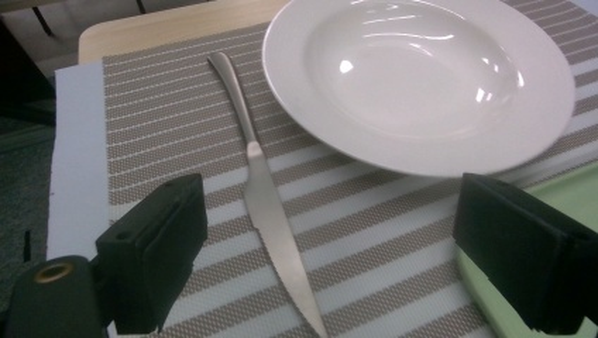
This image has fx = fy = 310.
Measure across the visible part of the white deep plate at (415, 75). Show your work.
Physical size ≈ 19.5 cm
Opposite edges: (271, 88), (574, 88)
Apparent size = 574 - 271 = 303 px
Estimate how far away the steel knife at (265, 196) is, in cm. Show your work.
Physical size ≈ 2.1 cm
Opposite edges: (245, 203), (277, 192)
Apparent size = √((277 - 245)² + (203 - 192)²) = 34 px
Depth = focal length · physical size / apparent size = 310 · 2.1 / 34 = 19.1 cm
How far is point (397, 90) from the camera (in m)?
0.23
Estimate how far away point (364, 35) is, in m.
0.26
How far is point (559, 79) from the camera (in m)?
0.20
